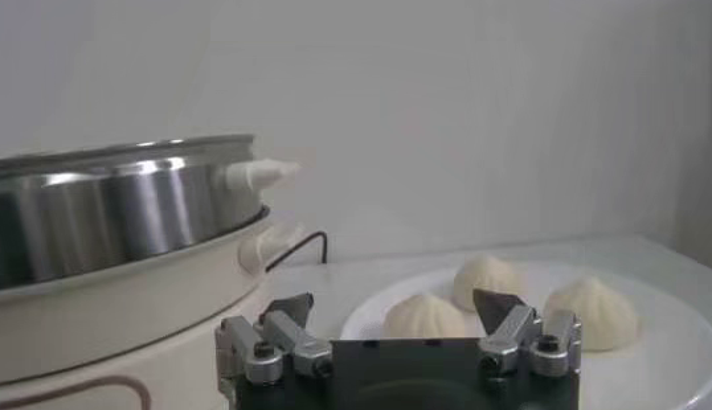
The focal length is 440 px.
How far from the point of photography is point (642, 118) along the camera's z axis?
2.087 ft

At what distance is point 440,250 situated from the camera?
71.8 cm

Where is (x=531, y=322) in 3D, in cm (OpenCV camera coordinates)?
(7.1, 4.7, 17.1)

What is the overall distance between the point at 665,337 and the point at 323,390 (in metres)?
0.36

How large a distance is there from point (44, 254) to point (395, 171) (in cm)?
50.5

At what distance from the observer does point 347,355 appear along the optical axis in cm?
15.8

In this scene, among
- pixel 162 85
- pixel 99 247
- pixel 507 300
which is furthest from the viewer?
pixel 162 85

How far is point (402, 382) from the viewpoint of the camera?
0.452 feet

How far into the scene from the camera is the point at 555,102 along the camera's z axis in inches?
25.49

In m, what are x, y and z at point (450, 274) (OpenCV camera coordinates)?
(0.124, 0.090, 0.560)

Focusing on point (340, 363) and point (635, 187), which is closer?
point (340, 363)

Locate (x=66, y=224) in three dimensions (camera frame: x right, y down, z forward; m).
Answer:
(-0.169, 0.011, 0.265)

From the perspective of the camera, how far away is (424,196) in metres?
0.70

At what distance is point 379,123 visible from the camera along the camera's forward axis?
27.00 inches

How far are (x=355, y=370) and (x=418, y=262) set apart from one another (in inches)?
21.54

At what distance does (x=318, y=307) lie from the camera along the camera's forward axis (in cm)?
55.4

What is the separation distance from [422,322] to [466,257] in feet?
1.03

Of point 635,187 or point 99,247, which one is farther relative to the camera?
point 635,187

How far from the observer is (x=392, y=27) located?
2.153ft

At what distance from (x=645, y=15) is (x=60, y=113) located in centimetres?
93.6

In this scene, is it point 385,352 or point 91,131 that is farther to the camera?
point 91,131

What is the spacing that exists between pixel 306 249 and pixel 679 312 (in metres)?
0.52

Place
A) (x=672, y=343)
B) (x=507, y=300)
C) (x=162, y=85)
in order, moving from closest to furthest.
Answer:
(x=507, y=300) < (x=672, y=343) < (x=162, y=85)
